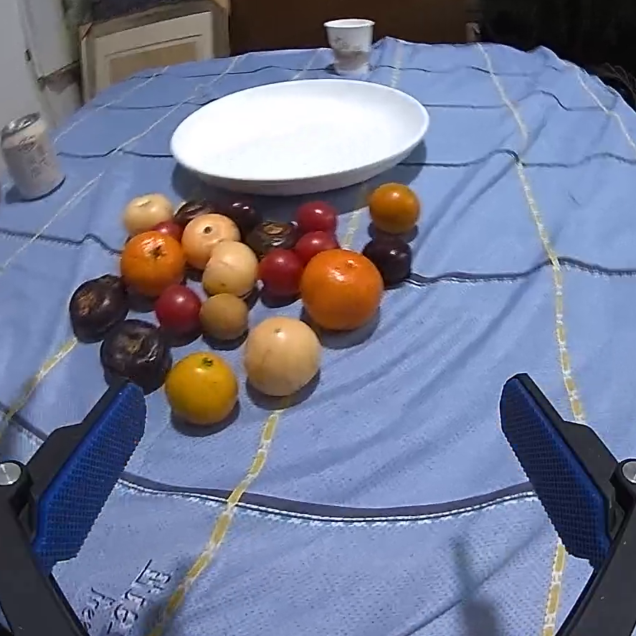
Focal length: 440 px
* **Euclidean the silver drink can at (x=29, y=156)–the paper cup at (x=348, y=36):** 18.5 inches
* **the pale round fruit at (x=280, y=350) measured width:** 1.5 inches
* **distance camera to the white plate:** 18.1 inches
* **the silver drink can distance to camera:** 15.9 inches
